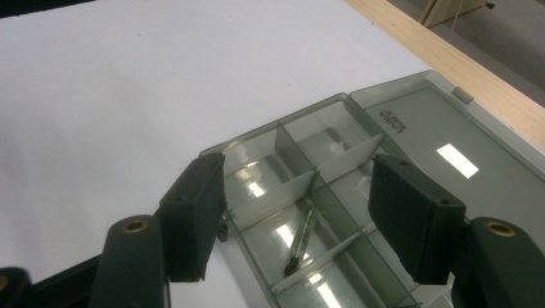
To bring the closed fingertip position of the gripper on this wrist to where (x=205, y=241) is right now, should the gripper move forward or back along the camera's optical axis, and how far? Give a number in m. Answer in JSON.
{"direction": "back", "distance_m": 0.036}

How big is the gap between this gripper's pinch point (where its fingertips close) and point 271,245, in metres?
0.105

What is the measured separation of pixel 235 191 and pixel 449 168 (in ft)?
0.620

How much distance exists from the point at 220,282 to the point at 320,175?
0.324ft

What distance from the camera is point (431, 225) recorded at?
0.069 m

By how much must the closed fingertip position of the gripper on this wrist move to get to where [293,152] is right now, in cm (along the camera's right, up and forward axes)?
(0.7, 0.8, 9.5)

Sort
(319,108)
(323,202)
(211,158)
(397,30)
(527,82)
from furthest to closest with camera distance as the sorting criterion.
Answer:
(527,82) → (397,30) → (319,108) → (323,202) → (211,158)

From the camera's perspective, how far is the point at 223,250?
194 millimetres

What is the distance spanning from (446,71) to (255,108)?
26.1 centimetres

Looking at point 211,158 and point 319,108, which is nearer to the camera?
point 211,158

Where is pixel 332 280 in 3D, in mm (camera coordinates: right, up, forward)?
(41, -86, 188)

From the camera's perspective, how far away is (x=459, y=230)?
6.9cm

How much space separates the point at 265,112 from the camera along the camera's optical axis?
27.0 centimetres

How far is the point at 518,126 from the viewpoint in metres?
0.310

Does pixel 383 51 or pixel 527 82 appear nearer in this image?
pixel 383 51

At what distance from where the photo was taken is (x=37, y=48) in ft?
0.977

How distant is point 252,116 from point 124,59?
0.158 m

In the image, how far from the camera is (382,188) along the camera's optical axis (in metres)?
0.092

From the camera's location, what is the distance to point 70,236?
0.193 metres

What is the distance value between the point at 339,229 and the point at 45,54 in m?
0.341

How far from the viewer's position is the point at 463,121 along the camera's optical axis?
0.910ft

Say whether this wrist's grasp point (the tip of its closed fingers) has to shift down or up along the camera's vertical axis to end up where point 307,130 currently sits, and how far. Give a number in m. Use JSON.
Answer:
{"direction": "up", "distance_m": 0.027}

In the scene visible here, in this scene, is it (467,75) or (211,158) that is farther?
(467,75)

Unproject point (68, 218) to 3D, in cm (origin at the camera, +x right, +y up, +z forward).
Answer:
(-14.6, -4.7, 19.9)

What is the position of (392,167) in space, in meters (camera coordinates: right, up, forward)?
(0.038, -0.004, 0.087)

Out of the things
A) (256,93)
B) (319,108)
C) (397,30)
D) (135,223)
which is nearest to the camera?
(135,223)

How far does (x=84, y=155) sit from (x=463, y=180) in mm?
323
